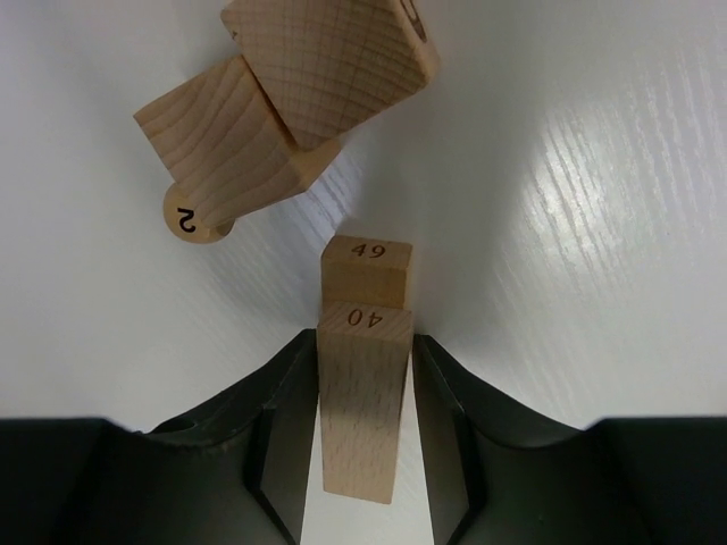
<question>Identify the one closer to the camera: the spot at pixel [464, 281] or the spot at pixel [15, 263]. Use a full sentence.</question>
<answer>Between the spot at pixel [464, 281] and the spot at pixel [15, 263], the one closer to the camera is the spot at pixel [464, 281].</answer>
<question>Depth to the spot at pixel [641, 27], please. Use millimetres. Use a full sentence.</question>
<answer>The photo places the spot at pixel [641, 27] at a depth of 93 mm.</answer>
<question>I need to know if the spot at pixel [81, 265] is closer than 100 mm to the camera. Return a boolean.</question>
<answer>False</answer>
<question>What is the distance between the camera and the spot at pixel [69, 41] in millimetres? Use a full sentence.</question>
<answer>The photo places the spot at pixel [69, 41] at a depth of 118 mm.</answer>
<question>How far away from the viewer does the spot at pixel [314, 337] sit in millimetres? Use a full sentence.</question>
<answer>Looking through the camera, the spot at pixel [314, 337] is about 135 mm away.</answer>
